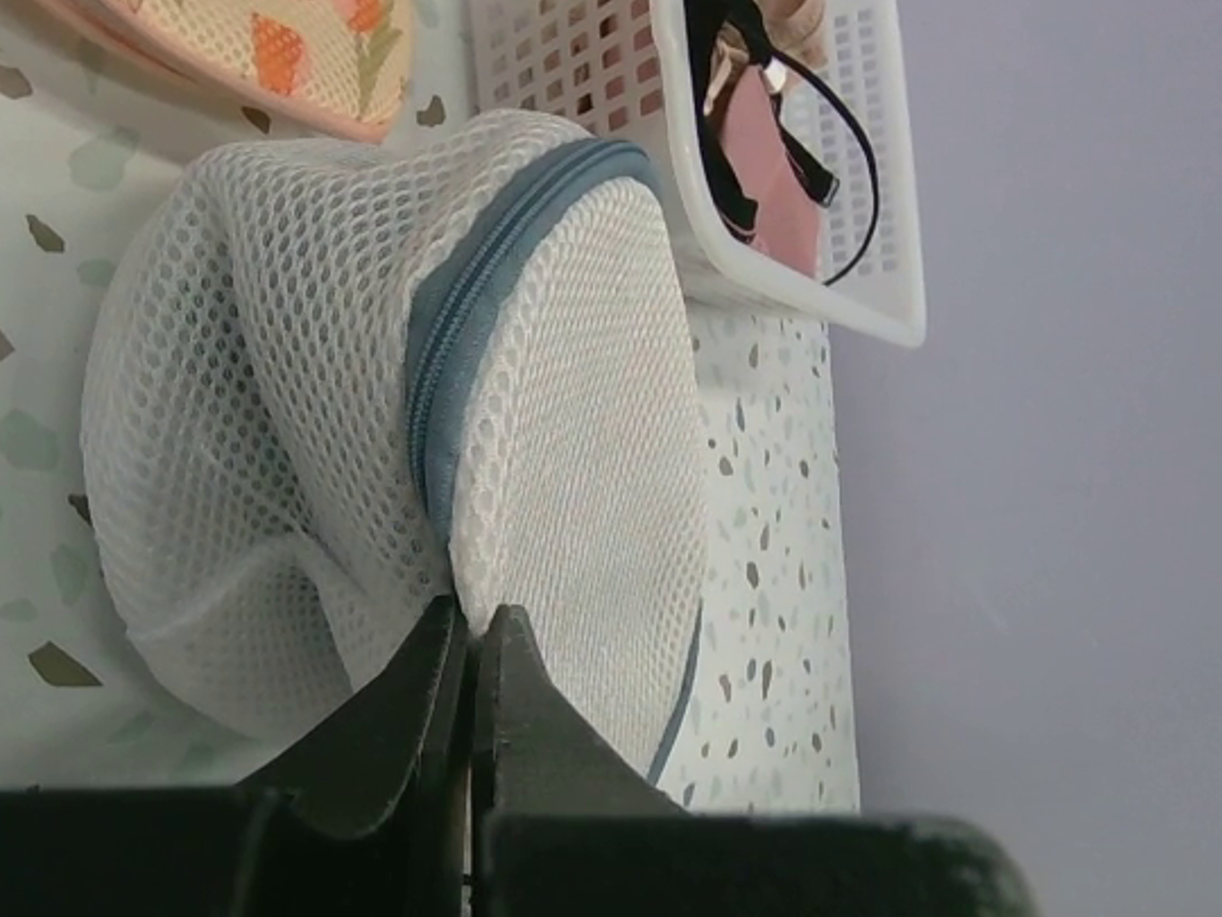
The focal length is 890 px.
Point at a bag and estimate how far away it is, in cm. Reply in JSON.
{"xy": [390, 379], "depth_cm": 13.2}
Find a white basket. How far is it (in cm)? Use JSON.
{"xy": [575, 16], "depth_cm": 30.1}
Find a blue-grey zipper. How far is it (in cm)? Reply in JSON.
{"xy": [575, 161], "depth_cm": 15.3}
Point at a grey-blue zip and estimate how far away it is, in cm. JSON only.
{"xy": [460, 297], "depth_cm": 13.1}
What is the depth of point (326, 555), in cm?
16.4
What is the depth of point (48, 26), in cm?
21.0
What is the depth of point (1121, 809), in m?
0.647
